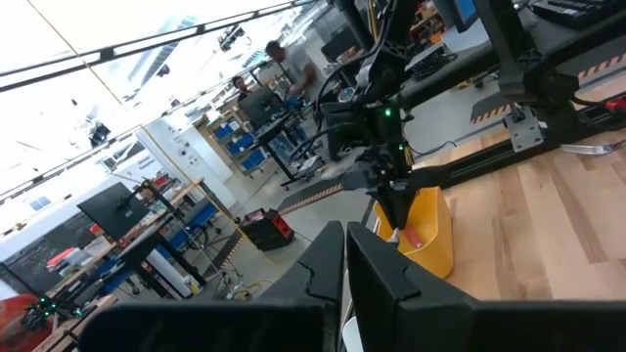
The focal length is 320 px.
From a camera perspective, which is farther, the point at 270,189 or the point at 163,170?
the point at 270,189

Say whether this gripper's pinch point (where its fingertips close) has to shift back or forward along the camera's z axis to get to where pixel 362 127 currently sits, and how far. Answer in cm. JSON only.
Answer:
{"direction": "forward", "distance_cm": 38.6}

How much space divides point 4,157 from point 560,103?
5218 millimetres

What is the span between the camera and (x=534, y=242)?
437 mm

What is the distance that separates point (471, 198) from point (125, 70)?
16.649ft

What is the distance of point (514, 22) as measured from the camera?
51.6cm

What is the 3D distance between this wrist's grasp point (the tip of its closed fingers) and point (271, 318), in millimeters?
76

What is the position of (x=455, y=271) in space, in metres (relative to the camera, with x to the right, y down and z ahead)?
(0.214, 0.142, 0.484)

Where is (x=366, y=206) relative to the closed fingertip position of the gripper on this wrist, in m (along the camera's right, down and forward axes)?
(0.444, 0.231, 2.745)

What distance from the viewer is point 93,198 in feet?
8.663

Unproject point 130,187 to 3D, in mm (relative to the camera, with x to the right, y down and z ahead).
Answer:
(-1841, 82, 3129)

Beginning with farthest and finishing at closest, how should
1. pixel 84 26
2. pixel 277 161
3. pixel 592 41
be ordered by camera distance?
1. pixel 277 161
2. pixel 84 26
3. pixel 592 41

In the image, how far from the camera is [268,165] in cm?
583.8

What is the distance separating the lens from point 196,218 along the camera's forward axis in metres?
4.240

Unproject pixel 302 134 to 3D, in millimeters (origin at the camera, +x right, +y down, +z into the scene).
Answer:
(-214, -729, 5200)

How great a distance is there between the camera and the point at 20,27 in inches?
106.96

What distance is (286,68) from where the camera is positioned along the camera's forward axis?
5.246 metres

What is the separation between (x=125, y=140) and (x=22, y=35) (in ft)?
6.769

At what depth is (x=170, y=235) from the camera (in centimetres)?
338.4

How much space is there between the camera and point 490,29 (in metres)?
0.532

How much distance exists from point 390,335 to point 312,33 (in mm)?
5755

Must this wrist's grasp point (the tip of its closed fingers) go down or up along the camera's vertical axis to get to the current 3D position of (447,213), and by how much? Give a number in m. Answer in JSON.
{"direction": "down", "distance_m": 0.043}

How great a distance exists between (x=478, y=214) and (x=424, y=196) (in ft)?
0.327

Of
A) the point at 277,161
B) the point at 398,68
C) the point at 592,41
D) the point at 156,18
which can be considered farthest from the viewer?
the point at 277,161

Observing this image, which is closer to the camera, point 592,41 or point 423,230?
point 423,230

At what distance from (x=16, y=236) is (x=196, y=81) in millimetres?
2996
